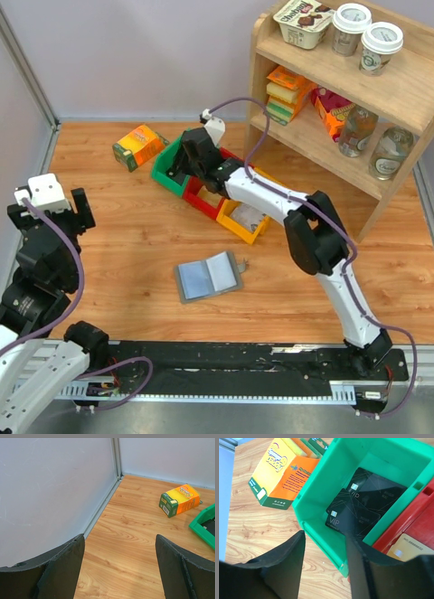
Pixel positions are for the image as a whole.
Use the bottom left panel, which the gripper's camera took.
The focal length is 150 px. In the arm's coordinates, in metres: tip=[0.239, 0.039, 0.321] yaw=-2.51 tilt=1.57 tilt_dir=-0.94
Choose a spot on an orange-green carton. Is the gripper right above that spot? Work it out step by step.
Orange-green carton: pixel (179, 500)
Spot straight below the gripper: (130, 598)
Offset right in the image ≈ 0.185 m
Offset up in the image ≈ 0.292 m
Image right, in the arm's axes = (cos(yaw), sin(yaw)) = (cos(-2.51), sin(-2.51)) = (-0.807, -0.590)
Image up, in the arm's axes = (-sin(yaw), cos(yaw)) = (0.590, -0.807)
Move = offset right * image right + offset up * image up = 0.185 * (-0.807, -0.590) + 0.292 * (0.590, -0.807) = (0.023, -0.345) m
Goal = tip + move = (0.239, 0.039) + (0.023, -0.345) = (0.262, -0.306) m
Length of the move = sqrt(0.023^2 + (-0.345)^2) = 0.346 m
Lined up (within 0.02 m)? 0.346 >= 0.02, so no
